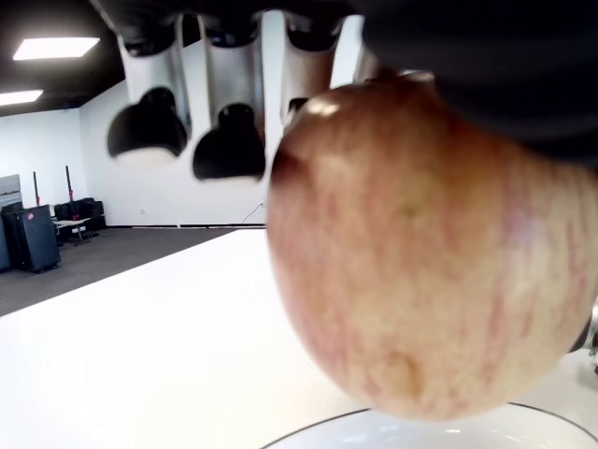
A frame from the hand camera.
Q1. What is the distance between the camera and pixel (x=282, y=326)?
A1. 0.411 m

